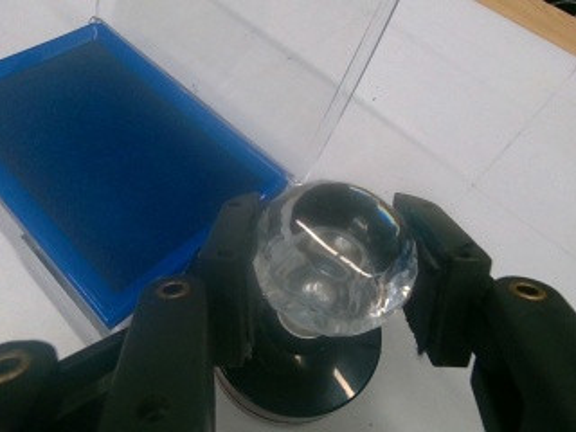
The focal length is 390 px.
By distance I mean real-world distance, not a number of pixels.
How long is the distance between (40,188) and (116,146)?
31mm

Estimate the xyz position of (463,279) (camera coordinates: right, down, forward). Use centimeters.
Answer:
(3.4, 1.2, 7.5)

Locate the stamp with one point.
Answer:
[328,270]

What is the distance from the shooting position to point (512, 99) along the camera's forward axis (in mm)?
223

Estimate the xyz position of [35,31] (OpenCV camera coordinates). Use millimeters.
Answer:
(-135, -99, 210)

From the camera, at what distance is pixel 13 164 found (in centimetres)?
14.7

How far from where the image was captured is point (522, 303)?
0.218ft

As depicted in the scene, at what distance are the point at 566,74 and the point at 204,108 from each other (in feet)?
0.74

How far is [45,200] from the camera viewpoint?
0.462ft

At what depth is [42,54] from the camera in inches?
7.03

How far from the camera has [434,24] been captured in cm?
25.6

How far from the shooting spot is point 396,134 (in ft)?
0.65

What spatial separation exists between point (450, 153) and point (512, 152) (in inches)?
1.37

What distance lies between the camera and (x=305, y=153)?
0.606ft

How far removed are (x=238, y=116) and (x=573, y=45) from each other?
10.90 inches

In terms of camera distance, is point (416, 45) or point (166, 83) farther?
point (416, 45)

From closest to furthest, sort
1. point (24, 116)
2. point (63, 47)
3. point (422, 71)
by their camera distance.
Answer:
1. point (24, 116)
2. point (63, 47)
3. point (422, 71)

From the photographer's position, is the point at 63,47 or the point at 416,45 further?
the point at 416,45
